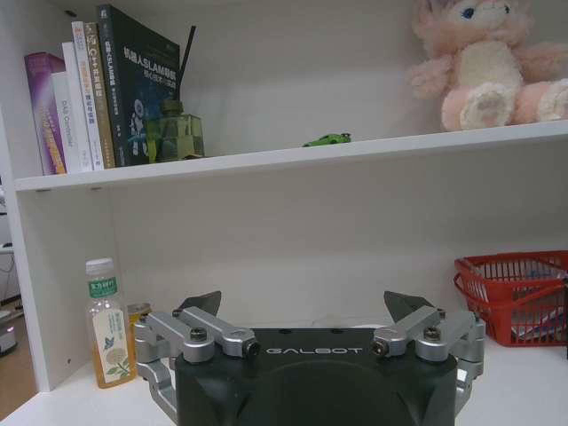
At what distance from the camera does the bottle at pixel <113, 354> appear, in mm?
556

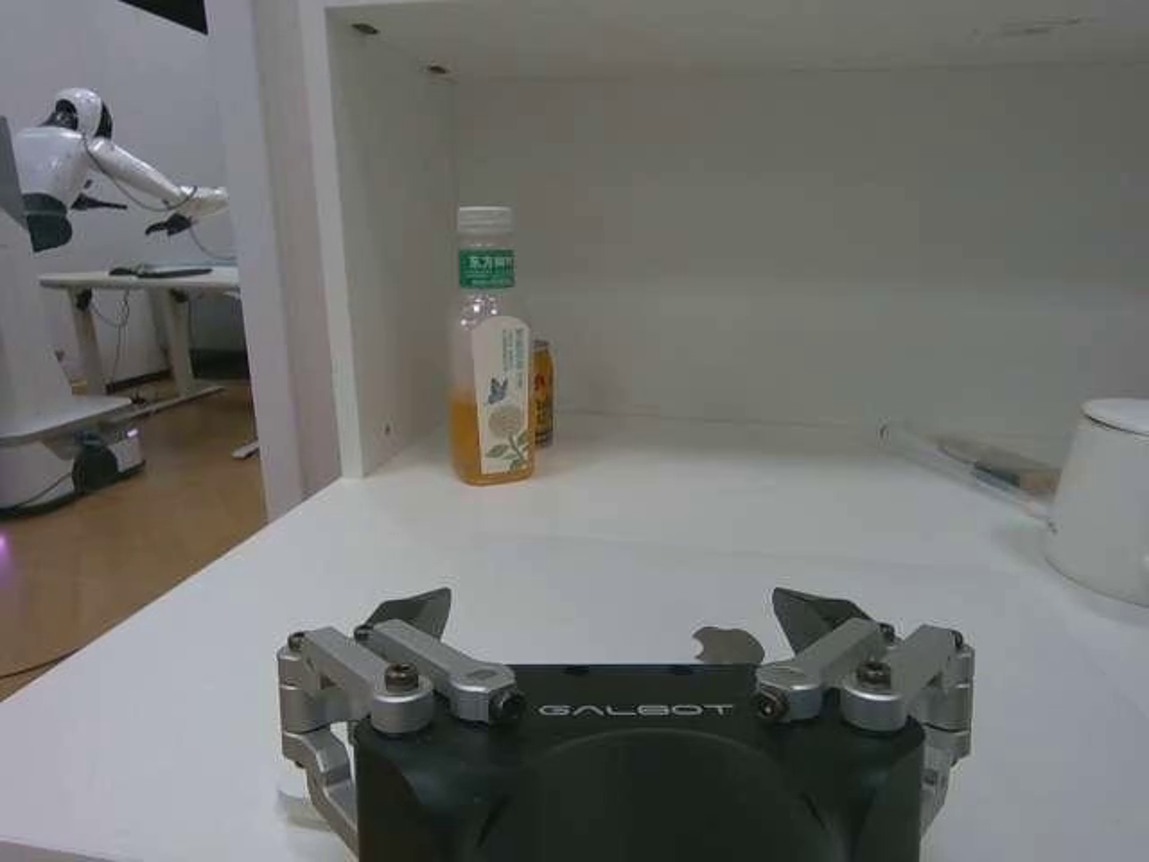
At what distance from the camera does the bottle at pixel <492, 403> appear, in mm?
522

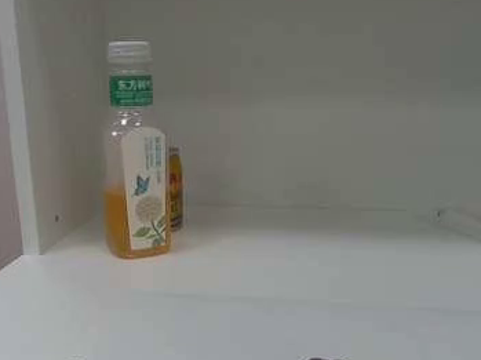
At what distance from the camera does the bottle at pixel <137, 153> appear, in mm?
508

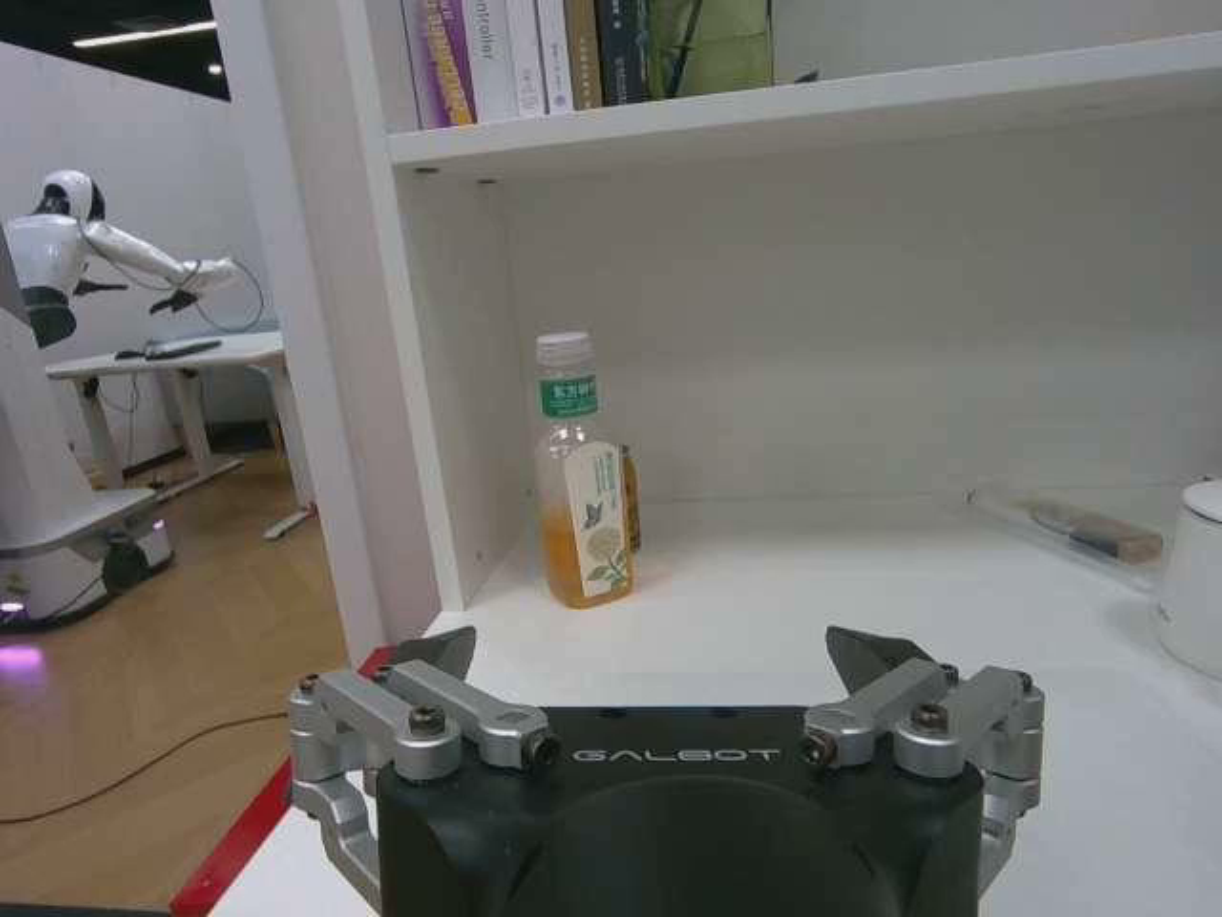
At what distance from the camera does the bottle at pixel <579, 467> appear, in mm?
541

